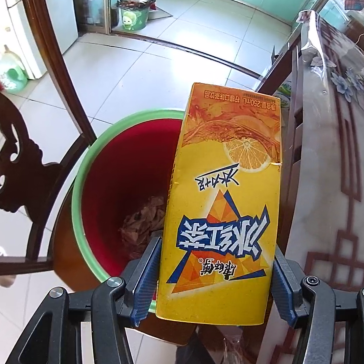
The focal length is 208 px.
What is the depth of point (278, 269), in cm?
8.8
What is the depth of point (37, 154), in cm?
26.7
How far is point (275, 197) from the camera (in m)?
0.101
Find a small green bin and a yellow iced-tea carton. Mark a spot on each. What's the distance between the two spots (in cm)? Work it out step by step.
Small green bin: at (132, 19), depth ~ 105.2 cm
Yellow iced-tea carton: at (225, 206), depth ~ 9.7 cm
Difference in the image plane ~ 132.7 cm
Depth difference = 105.2 - 9.7 = 95.5 cm
Distance = sqrt(difference in the image plane**2 + depth difference**2) = sqrt(132.7**2 + 95.5**2) = 163.5 cm
